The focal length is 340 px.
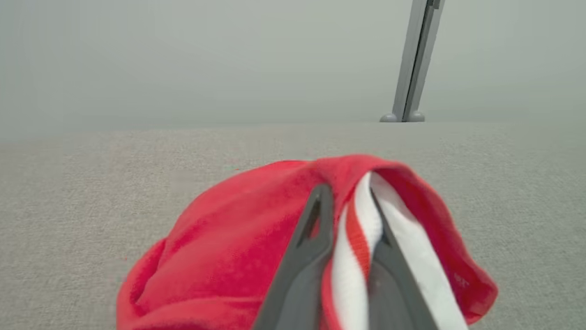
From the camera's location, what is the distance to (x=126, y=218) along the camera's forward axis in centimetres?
31.8

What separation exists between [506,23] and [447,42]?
0.130m

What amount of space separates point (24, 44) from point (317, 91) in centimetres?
52.3

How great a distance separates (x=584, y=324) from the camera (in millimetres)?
211

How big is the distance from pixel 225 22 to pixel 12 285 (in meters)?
0.519

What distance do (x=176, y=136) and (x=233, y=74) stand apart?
296 mm

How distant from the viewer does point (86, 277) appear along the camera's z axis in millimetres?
269

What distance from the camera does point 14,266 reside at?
28.1 cm

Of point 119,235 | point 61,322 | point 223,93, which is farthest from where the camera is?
point 223,93

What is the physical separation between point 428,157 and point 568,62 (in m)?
0.630

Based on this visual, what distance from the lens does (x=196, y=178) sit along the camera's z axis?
0.361 metres

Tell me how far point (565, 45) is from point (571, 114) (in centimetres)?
20.8

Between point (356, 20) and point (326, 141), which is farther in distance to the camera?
point (356, 20)

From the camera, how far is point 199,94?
72.9 centimetres

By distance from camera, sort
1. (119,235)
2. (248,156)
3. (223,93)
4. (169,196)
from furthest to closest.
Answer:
(223,93), (248,156), (169,196), (119,235)

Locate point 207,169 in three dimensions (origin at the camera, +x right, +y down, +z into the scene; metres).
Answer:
(-0.087, 0.004, 0.377)

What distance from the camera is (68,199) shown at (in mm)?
343

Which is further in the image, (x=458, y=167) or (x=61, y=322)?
(x=458, y=167)

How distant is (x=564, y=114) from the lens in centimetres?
79.1

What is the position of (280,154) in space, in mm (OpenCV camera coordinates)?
(-13, -12, 396)

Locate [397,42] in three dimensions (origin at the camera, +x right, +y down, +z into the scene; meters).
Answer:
(0.212, -0.250, 0.678)

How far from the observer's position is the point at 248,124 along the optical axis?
0.768 m

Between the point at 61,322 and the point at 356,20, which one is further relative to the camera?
the point at 356,20
